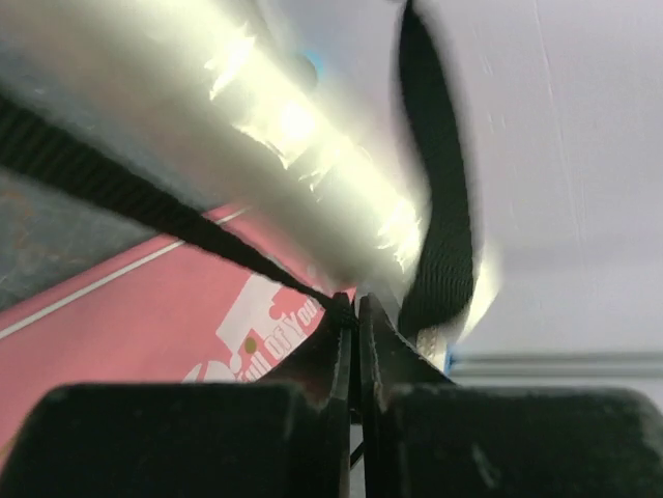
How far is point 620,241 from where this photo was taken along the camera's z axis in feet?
1.568

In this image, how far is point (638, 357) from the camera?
1.796 feet

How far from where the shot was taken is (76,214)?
262 millimetres

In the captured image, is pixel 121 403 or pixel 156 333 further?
pixel 156 333

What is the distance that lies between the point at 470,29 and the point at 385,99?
109 millimetres

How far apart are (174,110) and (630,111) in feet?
1.428

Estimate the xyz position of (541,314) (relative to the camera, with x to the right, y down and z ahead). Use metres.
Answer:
(0.281, 0.088, 0.578)

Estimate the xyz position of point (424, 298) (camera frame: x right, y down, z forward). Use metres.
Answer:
(0.029, 0.015, 0.137)

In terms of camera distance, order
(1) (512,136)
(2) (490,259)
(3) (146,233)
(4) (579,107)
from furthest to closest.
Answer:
(2) (490,259)
(1) (512,136)
(4) (579,107)
(3) (146,233)

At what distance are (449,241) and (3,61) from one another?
0.809ft

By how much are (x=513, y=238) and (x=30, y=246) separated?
18.46 inches

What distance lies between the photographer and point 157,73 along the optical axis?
0.113 meters

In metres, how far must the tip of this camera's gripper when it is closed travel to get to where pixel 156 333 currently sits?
0.166

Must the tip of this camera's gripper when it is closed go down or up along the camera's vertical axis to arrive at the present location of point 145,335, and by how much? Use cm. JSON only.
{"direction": "down", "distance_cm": 3.2}

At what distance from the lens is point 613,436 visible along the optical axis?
1.19 inches

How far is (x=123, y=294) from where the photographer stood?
26.0 cm

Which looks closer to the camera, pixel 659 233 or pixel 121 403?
pixel 121 403

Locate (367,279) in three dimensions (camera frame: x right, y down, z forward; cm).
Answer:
(1.1, 1.0, 14.0)

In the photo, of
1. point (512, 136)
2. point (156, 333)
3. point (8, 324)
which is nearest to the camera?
point (8, 324)

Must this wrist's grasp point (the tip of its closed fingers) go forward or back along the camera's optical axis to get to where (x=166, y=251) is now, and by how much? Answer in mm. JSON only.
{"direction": "forward", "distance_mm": 141}

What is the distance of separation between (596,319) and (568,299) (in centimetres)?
4.8

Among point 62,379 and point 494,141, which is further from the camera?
point 494,141

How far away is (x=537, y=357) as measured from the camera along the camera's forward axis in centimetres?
61.8

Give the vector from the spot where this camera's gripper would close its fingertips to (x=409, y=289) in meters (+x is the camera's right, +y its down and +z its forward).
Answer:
(0.016, -0.005, -0.011)

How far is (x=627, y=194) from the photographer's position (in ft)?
1.456

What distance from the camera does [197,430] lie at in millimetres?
33

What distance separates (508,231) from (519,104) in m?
0.155
